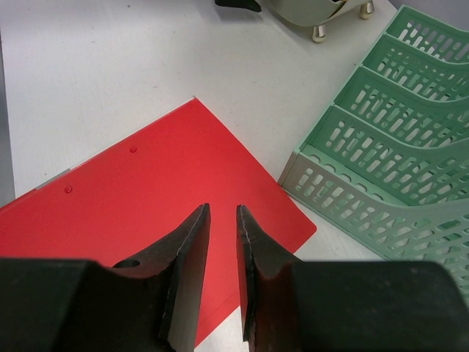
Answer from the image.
Q: Is the red cover @ (122, 199) beyond where the jaws end up after a 6 cm advance along their pointing direction?
A: Yep.
Q: Does the red cover @ (122, 199) lie on the left-hand or right-hand side of the gripper?
A: left
